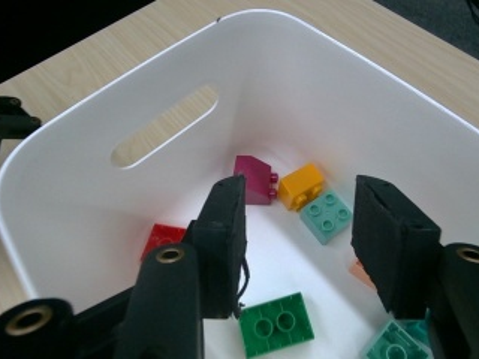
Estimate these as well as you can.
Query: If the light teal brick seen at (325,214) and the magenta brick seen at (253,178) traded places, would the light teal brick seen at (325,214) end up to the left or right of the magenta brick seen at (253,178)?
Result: left
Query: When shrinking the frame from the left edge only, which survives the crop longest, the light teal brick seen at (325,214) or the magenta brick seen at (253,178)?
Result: the light teal brick
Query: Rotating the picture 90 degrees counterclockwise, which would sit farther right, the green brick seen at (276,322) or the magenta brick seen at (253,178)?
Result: the green brick
